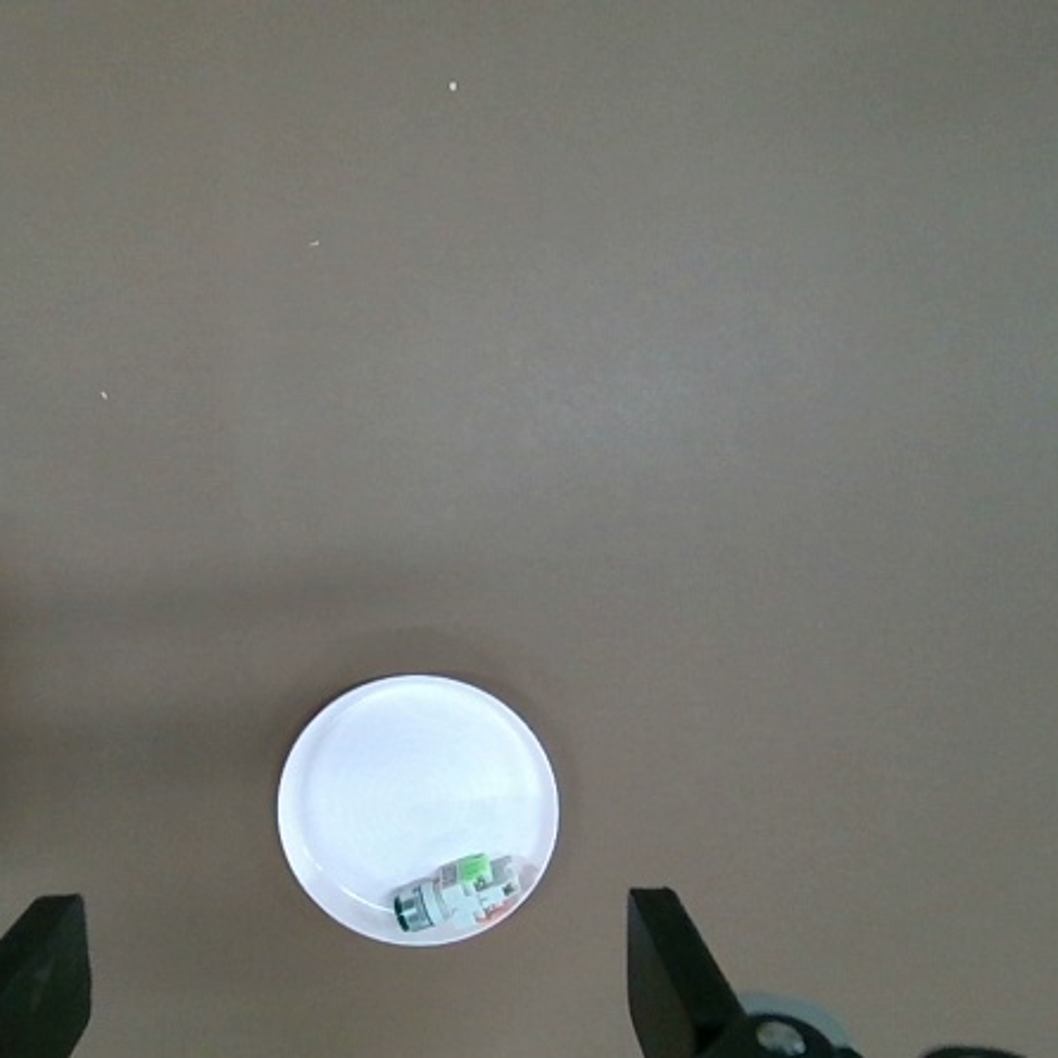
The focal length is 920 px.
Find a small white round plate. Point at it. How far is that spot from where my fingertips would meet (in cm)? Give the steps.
Where the fingertips would meet: at (358, 909), depth ≈ 16.4 cm
Small white round plate: at (367, 764), depth ≈ 61.2 cm
Forward = object depth - fingertip depth = 61.2 - 16.4 = 44.8 cm
Right of the fingertips ≈ -2.4 cm
Down from the fingertips ≈ 6.7 cm
Total distance = √(forward² + right² + down²) = √(44.8² + (-2.4)² + 6.7²) = 45.4 cm
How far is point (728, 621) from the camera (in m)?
0.60
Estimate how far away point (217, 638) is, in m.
0.61
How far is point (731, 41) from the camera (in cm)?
56.2
